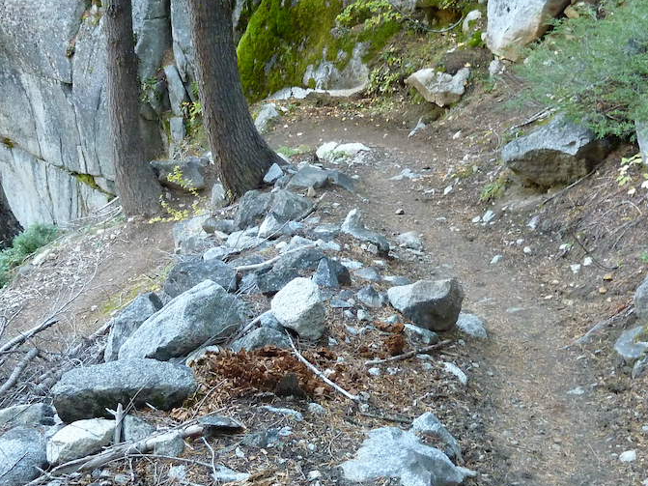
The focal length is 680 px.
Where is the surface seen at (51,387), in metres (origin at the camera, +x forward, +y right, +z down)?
(4.46, -1.88, 1.00)

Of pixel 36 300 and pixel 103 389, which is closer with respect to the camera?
pixel 103 389

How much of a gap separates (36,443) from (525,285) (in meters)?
4.44

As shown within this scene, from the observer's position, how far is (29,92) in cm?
1554

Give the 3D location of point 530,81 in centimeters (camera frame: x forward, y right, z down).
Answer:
(805, 230, -182)

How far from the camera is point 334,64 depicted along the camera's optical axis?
41.1ft

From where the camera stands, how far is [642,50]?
21.5 feet

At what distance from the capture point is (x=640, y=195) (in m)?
6.20

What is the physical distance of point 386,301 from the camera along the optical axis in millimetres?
5345

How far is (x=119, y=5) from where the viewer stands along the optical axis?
9098 millimetres

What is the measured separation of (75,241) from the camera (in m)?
10.1

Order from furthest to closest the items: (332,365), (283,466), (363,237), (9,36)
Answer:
(9,36)
(363,237)
(332,365)
(283,466)

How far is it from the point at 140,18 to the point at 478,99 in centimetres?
752

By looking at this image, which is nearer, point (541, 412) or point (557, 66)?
point (541, 412)

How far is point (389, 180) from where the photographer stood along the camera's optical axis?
29.9ft

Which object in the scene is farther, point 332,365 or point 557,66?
point 557,66

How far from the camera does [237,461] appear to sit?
341 centimetres

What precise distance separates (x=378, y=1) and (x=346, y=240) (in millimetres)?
7218

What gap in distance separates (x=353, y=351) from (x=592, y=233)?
114 inches

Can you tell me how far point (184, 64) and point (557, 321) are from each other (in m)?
10.3

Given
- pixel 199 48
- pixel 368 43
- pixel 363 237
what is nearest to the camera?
pixel 363 237

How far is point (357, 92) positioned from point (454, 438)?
29.6ft

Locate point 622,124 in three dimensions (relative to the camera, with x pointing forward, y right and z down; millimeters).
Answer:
(6545, 2662, -1071)
